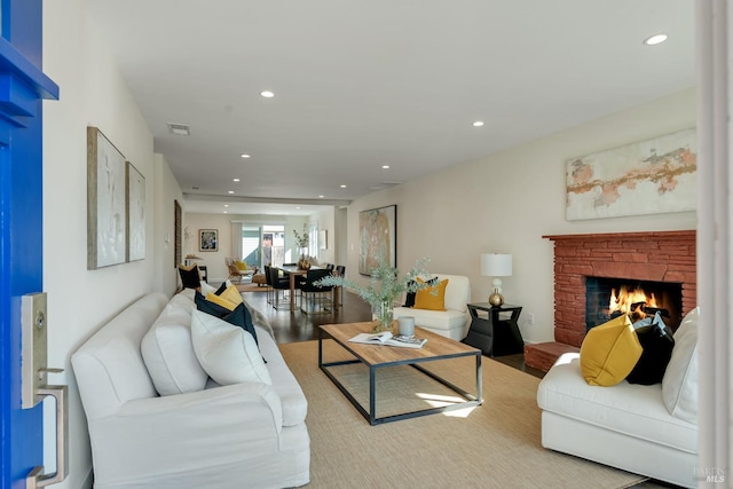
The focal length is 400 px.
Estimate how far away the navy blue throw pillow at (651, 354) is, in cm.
229.1
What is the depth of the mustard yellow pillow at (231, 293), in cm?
333.0
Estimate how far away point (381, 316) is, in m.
3.68
